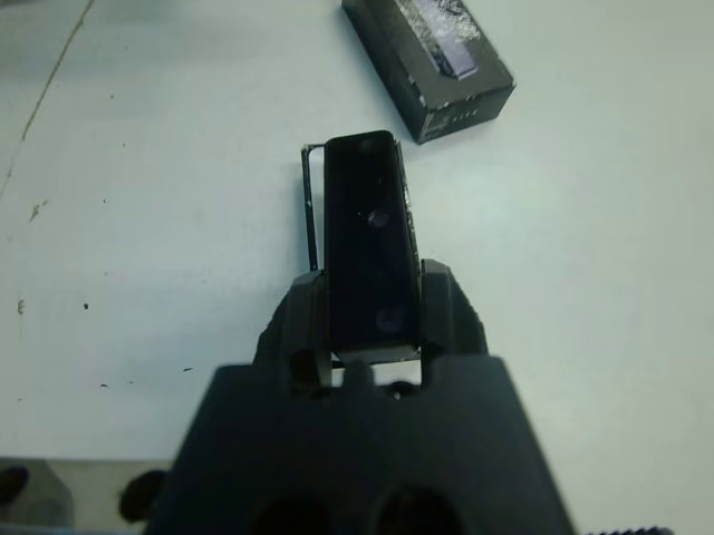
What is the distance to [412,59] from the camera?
17.0 centimetres

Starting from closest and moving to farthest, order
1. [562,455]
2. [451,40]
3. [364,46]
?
[562,455] → [451,40] → [364,46]

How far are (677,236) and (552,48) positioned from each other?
0.141 meters

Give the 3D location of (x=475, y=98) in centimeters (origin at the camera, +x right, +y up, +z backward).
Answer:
(5.5, 9.7, -17.0)

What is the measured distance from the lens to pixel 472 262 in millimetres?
174

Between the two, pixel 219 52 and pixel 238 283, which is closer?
pixel 238 283

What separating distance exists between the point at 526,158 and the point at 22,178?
0.272m

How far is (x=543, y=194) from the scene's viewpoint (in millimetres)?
186

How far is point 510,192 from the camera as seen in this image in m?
0.185

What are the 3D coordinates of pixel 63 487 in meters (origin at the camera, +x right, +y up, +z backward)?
(-0.131, -0.086, -0.136)

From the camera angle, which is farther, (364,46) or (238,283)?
(364,46)

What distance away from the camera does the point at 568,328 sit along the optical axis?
0.552 ft

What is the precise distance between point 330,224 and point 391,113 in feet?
0.365

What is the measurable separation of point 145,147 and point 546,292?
22.5cm

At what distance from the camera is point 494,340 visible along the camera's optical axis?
16.5 cm

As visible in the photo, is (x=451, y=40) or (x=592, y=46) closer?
(x=451, y=40)

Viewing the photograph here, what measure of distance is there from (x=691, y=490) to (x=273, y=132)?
0.280 meters

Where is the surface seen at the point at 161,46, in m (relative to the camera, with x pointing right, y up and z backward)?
(-0.121, 0.141, -0.191)

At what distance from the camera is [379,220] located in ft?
0.377

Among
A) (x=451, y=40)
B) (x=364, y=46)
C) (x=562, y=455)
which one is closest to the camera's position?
(x=562, y=455)

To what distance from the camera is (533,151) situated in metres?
0.192

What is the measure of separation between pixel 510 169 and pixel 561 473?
15.7 cm

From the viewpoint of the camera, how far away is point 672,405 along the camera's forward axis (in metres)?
0.162
